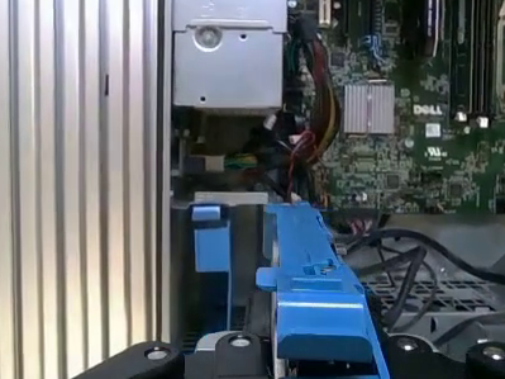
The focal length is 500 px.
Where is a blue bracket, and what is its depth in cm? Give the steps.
Location: (323, 321)
Edge pixels: (275, 332), (369, 315)
Size in the image = sqrt((369 - 275)^2 + (332 - 315)^2) = 96 px
Real size: about 2.0 cm
Depth = focal length * real size / size in the image = 500 * 2.0 / 96 = 10.4 cm
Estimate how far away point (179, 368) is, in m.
0.102
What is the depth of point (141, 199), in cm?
45.2
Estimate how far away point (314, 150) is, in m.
0.387
